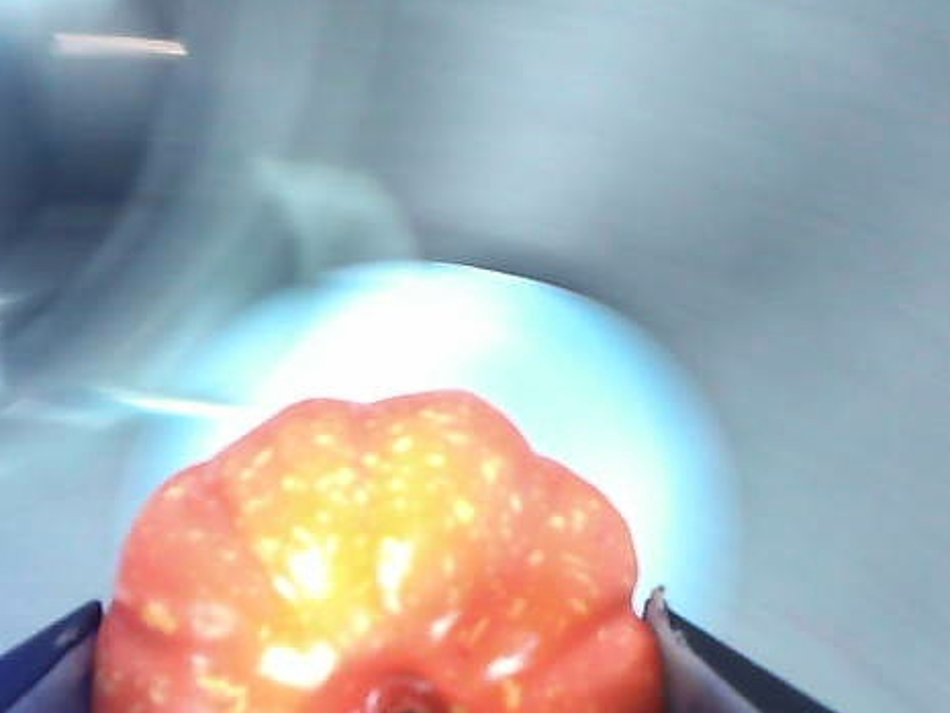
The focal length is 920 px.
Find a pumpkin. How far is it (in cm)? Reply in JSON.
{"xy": [381, 644], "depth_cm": 11.1}
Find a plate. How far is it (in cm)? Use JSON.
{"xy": [628, 401], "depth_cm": 35.2}
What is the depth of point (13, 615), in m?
0.344
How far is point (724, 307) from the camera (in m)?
0.364
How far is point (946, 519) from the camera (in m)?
0.378
